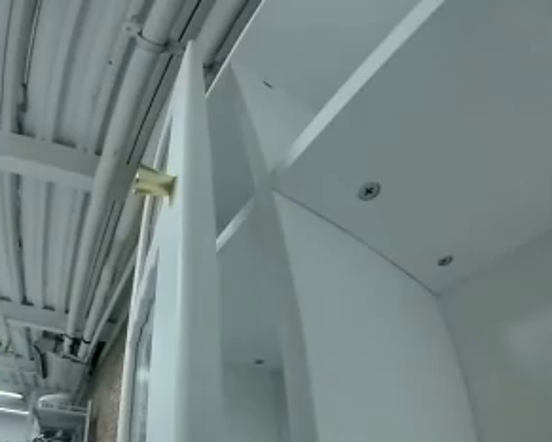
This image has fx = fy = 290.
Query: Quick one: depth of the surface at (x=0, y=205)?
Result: 144.0 cm
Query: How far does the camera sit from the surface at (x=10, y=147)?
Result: 114.9 cm
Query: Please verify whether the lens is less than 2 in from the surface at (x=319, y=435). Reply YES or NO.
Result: NO
